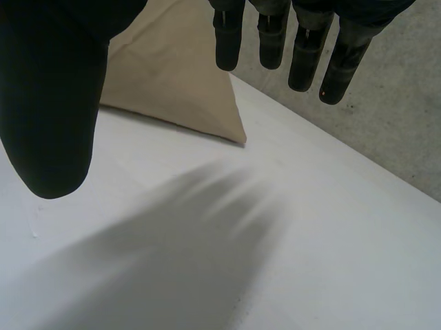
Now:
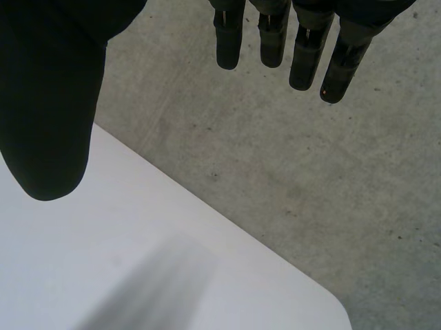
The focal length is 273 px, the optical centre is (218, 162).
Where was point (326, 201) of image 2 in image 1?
out of view
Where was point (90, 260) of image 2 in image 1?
[254, 156]
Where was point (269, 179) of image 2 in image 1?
[427, 104]
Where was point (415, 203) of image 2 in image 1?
out of view
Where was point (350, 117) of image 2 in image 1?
out of view
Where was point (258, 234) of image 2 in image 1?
[406, 174]
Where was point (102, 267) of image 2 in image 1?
[267, 163]
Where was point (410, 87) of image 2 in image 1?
out of view
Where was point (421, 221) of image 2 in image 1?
out of view
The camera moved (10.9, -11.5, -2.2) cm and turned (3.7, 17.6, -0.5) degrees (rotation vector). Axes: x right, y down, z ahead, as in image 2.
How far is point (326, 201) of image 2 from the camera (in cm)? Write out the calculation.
Same point in image 1: out of view, so can't triangulate
Depth: about 64.1 cm
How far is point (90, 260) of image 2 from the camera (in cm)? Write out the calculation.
Same point in image 1: (254, 156)
Lens distortion: small
With the camera's turn undone = (254, 156) rotated by (-3.7, -17.6, 0.5) degrees = (169, 174)
Parallax in y = 174 - 260 = -86 px
Pixels from centre = 174 - 162 = 12 px
Depth = (focal length * move down - pixels from centre * move ahead) / parallax = (273 * (-11.5) - 12 * (-2.2)) / (-86) = (-3139.5 - (-26.4)) / (-86) = -3113.1 / (-86) = 36.2 cm
